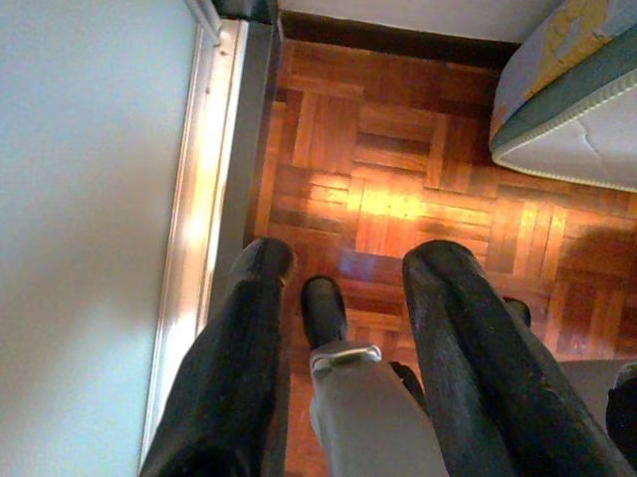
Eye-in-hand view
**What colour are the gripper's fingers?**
They are black.

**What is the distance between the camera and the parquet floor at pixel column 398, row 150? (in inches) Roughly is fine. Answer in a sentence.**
That's 26in.

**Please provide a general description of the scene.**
The view looks down past dark gripper fingers towards a glossy floor made of small wooden pieces. A pale panel with a metallic edge runs along the left side, and a padded item with a patterned side and pale piping is at the upper right. Bright light is reflected on the floor, and a white wall with a dark skirting board is visible at the top.

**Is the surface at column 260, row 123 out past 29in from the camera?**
No.

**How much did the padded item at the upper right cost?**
The photo does not reveal its price.

